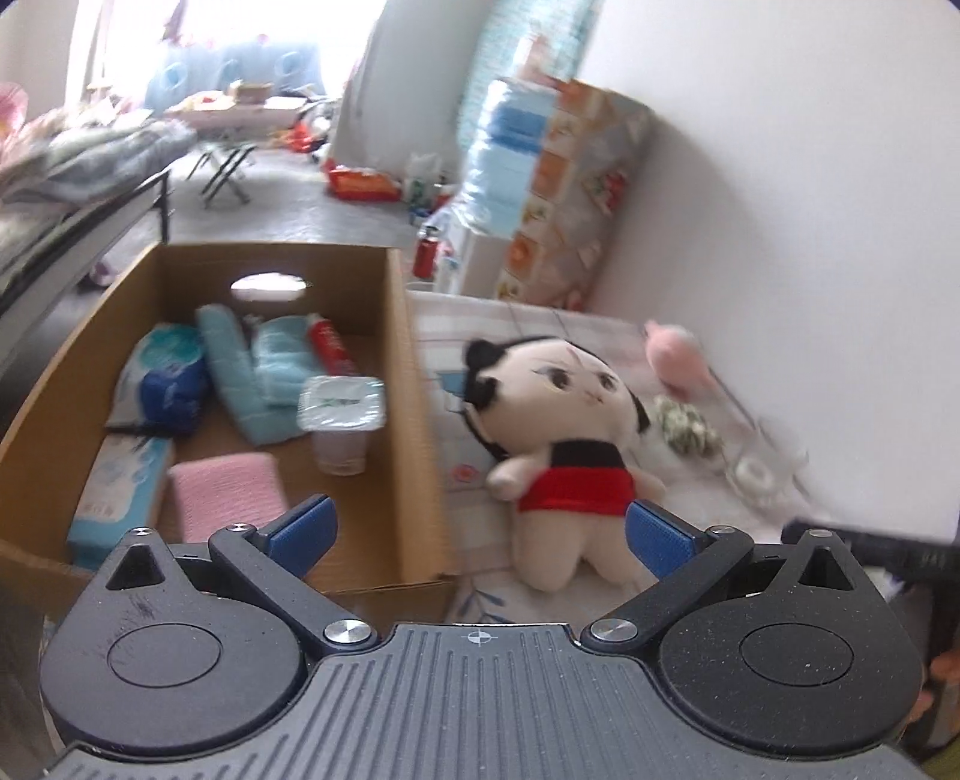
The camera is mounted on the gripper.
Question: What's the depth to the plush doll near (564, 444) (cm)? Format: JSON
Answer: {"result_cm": 31.7}

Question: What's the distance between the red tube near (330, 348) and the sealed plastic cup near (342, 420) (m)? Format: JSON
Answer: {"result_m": 0.140}

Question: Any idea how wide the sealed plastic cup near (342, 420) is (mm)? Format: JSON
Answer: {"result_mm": 61}

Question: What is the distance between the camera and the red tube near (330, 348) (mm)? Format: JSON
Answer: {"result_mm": 424}

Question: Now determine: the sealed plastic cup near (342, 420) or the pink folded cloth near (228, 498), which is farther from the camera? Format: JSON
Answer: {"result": "sealed plastic cup"}

